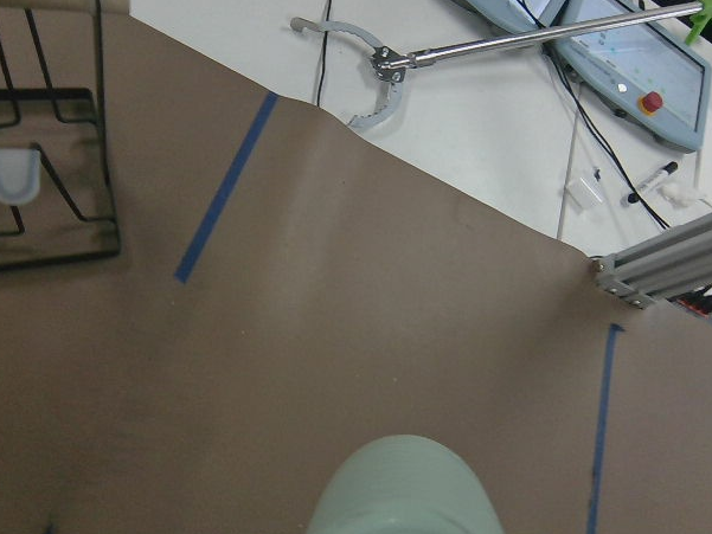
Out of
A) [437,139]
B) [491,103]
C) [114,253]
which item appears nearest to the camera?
[114,253]

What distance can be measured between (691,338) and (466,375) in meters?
0.301

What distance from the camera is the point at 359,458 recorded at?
0.183 metres

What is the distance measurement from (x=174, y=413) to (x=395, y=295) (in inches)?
7.70

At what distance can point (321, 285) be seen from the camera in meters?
0.441

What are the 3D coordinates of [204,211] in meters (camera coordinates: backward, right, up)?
(-0.423, -0.116, 0.043)

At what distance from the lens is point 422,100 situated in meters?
0.699

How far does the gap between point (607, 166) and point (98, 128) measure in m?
0.677

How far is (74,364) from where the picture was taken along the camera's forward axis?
1.163 ft

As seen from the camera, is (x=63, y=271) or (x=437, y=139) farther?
(x=437, y=139)

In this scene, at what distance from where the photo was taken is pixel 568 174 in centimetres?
75.8

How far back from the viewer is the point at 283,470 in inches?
15.09

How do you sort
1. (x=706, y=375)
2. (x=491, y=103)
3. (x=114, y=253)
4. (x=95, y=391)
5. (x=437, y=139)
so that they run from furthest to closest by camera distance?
1. (x=491, y=103)
2. (x=437, y=139)
3. (x=706, y=375)
4. (x=114, y=253)
5. (x=95, y=391)

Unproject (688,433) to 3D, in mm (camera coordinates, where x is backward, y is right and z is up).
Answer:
(-546, 334, -168)

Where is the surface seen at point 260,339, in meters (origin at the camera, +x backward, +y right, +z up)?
(-0.407, -0.071, -0.053)

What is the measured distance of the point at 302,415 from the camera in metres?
0.401

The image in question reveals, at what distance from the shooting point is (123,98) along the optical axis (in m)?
0.427

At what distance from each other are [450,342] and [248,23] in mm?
433

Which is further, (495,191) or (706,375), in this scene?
(495,191)

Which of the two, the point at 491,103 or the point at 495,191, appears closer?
the point at 495,191

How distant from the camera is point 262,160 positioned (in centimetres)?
45.8

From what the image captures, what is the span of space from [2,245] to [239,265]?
0.153 metres

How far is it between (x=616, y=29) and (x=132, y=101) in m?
0.776
